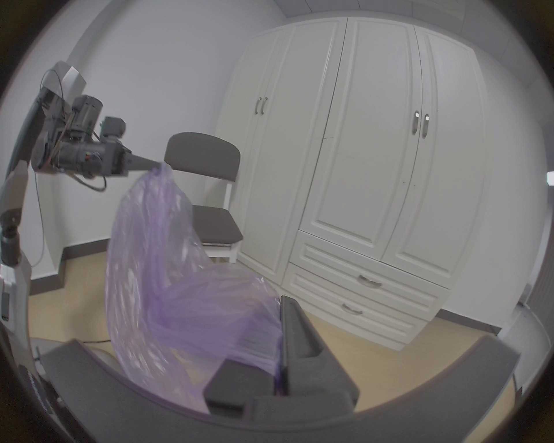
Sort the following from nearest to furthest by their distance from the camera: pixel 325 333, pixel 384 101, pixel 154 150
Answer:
pixel 384 101 < pixel 325 333 < pixel 154 150

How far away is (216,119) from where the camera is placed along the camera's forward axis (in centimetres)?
94.2

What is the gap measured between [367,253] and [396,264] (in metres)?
0.138

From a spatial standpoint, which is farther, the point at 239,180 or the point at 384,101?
the point at 239,180

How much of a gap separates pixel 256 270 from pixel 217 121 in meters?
1.096

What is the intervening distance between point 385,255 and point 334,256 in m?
0.221

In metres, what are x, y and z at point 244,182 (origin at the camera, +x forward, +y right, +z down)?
(0.856, -0.188, -0.236)

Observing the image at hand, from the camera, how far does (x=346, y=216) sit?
1.986 feet

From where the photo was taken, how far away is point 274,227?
0.794 m

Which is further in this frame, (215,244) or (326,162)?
(326,162)

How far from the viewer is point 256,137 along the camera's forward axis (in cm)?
77.6

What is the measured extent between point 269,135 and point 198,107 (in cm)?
67.5

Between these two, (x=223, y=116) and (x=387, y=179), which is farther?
(x=223, y=116)

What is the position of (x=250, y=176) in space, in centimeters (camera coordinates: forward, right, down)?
(83.0, -14.9, -25.9)

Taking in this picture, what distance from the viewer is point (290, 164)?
697 mm

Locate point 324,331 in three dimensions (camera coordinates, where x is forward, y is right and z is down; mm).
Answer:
(651, 250, 569)

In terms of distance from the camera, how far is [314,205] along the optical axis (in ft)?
2.200

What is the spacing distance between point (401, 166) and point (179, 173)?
1.362m

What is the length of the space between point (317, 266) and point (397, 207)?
44.0 centimetres

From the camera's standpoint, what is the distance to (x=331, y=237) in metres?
0.648

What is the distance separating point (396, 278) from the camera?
1.674 feet

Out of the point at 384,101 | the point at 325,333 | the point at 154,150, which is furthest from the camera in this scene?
the point at 154,150

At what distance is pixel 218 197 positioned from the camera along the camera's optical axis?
0.985 m
